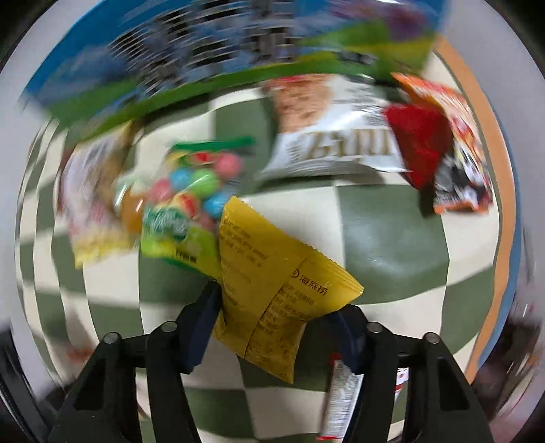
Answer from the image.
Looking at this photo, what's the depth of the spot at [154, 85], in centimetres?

Roughly 10.7 cm.

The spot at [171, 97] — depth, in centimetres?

12.4 cm or so.

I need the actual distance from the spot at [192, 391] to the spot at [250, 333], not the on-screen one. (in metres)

It's about 0.085 m.

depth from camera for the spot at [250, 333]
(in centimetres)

10.0 cm or so.

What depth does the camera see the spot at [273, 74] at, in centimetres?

About 12.0 cm from the camera.

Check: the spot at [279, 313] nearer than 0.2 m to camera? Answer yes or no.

Yes

